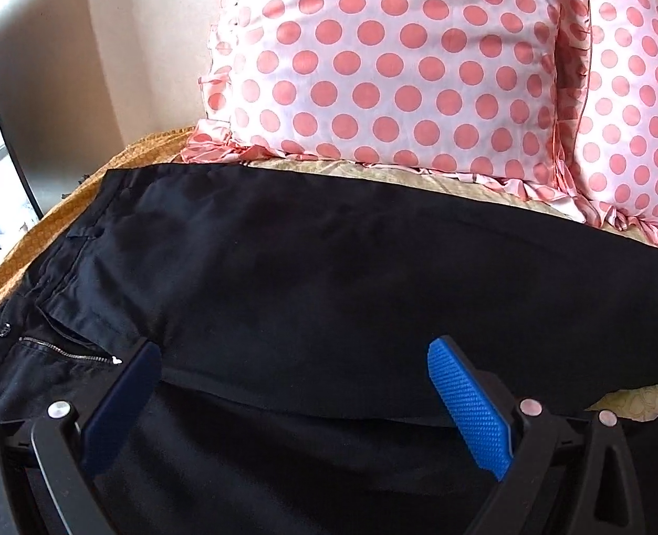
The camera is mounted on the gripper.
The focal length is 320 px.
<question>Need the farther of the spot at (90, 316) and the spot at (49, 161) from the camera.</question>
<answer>the spot at (49, 161)</answer>
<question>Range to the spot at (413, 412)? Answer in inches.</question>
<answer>6.0 inches</answer>
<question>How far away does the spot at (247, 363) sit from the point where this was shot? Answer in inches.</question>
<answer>6.5 inches</answer>
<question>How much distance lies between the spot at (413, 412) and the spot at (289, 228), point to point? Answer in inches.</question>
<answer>6.4 inches</answer>
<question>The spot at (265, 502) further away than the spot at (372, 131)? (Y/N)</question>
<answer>N</answer>
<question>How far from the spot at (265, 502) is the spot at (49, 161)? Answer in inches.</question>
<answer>35.6 inches</answer>
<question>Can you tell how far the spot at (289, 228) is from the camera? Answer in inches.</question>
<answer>9.8 inches</answer>
